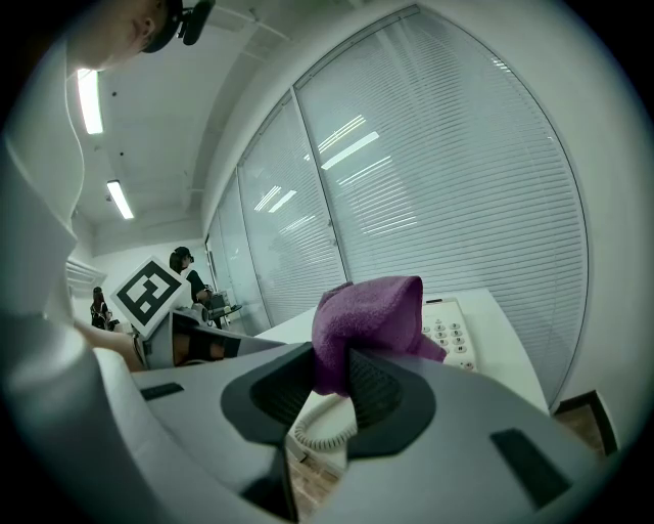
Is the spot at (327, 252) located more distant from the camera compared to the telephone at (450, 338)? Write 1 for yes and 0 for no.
1
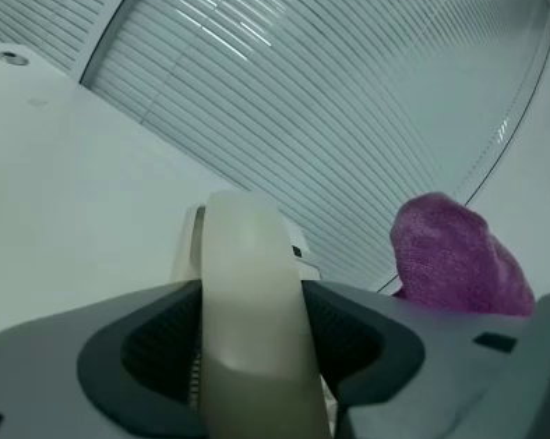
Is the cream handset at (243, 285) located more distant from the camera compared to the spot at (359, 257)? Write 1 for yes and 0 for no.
0
